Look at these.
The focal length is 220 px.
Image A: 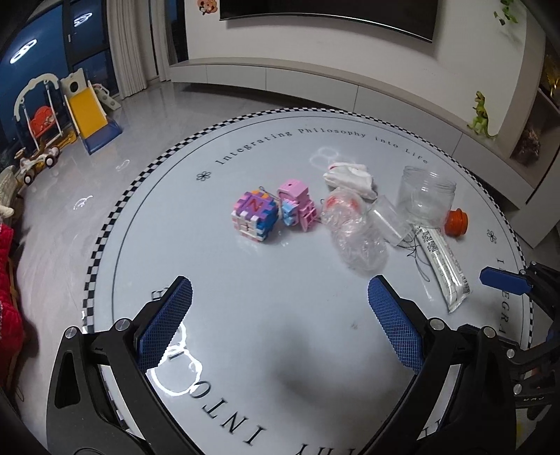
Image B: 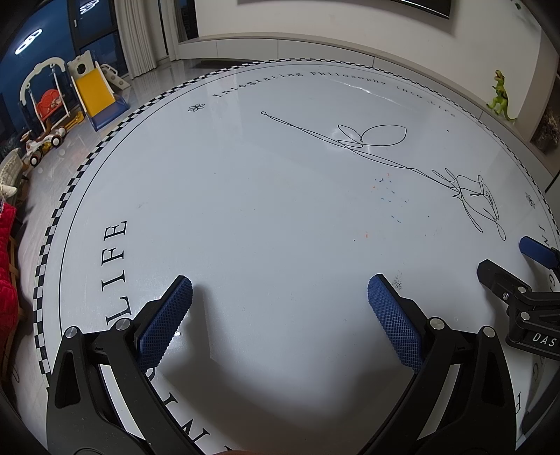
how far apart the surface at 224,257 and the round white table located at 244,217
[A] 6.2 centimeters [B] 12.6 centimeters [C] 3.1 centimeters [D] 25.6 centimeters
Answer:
[C]
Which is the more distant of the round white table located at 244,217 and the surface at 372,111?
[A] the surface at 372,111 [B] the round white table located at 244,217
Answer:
[A]
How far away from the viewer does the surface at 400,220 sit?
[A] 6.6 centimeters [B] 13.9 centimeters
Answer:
[B]
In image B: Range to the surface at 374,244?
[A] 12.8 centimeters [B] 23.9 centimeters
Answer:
[A]
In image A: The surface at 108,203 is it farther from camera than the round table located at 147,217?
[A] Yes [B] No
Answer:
[A]
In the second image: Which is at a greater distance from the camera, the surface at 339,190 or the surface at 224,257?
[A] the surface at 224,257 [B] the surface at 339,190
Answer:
[B]
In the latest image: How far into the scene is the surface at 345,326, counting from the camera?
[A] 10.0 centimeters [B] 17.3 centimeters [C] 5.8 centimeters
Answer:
[A]
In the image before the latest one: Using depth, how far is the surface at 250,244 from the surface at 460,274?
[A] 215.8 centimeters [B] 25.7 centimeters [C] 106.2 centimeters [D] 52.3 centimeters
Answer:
[B]
